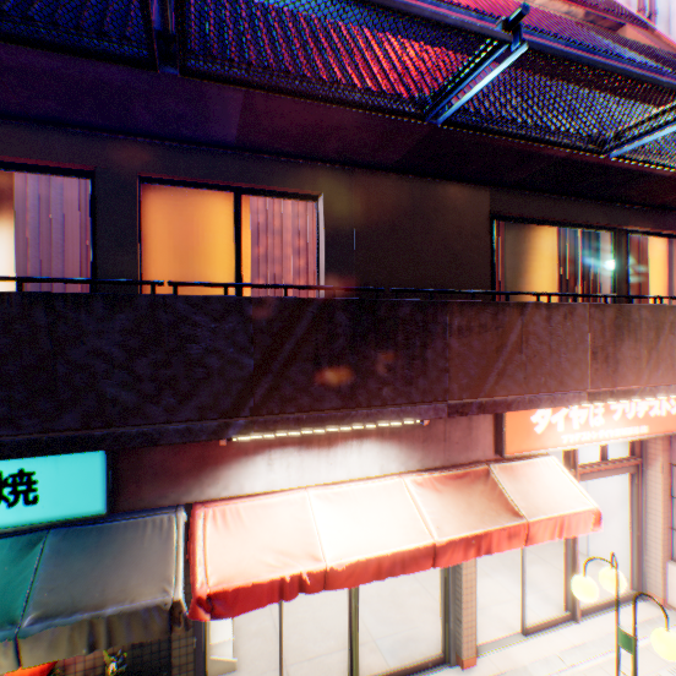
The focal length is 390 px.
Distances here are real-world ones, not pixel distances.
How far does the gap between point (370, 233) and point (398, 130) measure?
51.6 inches

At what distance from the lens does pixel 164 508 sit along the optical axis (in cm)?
418

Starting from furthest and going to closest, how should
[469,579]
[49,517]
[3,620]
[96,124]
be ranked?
[469,579], [96,124], [49,517], [3,620]

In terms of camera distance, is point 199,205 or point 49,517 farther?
point 199,205

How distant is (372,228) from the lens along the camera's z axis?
5252 millimetres

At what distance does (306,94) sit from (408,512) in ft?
15.1

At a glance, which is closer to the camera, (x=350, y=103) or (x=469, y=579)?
(x=350, y=103)

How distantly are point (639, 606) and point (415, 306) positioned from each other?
7.83 m

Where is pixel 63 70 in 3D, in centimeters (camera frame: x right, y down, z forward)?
(-228, -222, 322)

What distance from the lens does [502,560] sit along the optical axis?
8.77m

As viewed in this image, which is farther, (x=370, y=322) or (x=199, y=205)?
(x=199, y=205)

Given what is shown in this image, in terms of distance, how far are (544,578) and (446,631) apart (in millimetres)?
3351

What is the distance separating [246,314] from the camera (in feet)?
11.1

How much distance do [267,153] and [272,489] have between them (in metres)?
4.00

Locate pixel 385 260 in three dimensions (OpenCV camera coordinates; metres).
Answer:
(0.64, -1.05, 5.32)

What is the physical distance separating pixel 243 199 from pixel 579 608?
8.83 m

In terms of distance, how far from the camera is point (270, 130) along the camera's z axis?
4233 millimetres

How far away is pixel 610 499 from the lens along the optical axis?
27.6 feet

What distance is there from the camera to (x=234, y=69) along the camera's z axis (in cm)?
319

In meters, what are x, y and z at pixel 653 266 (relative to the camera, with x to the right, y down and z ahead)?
(6.45, -1.47, 8.10)

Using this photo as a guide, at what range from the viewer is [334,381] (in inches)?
144

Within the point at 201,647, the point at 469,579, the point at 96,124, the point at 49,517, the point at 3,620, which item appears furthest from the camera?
the point at 469,579

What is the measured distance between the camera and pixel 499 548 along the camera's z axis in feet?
15.6
